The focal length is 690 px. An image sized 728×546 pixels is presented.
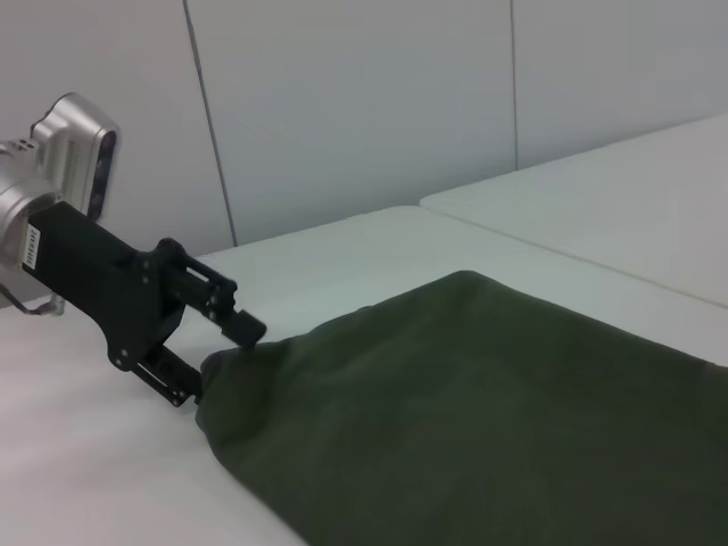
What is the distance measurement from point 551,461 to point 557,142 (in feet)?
2.257

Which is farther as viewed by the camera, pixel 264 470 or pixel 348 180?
pixel 348 180

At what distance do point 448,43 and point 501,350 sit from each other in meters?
0.501

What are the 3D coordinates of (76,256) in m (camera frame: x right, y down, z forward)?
(-0.172, -0.010, 0.406)

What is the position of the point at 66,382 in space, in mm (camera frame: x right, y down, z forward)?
(-218, 78, 497)

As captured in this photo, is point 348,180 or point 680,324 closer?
point 680,324

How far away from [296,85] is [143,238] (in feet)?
0.771

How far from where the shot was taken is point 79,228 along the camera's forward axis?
413 mm

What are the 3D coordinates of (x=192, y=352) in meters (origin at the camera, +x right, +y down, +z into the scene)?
(-0.134, 0.058, 0.518)

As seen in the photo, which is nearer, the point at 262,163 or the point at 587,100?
the point at 262,163

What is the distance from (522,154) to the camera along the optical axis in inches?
36.78

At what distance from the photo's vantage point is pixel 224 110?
73.9 cm

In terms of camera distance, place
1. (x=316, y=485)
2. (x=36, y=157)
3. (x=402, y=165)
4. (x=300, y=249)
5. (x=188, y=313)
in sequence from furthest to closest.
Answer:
(x=402, y=165), (x=300, y=249), (x=188, y=313), (x=36, y=157), (x=316, y=485)

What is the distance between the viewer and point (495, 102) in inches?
34.97

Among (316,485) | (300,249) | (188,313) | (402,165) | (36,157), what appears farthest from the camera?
(402,165)

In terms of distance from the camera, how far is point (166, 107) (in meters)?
0.713

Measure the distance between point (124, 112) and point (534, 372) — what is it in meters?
0.494

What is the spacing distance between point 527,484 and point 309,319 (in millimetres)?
257

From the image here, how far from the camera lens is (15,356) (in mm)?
548

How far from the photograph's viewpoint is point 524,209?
2.485 feet

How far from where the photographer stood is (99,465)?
1.295ft

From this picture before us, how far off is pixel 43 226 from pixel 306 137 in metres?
0.419

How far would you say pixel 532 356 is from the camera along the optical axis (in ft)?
1.459
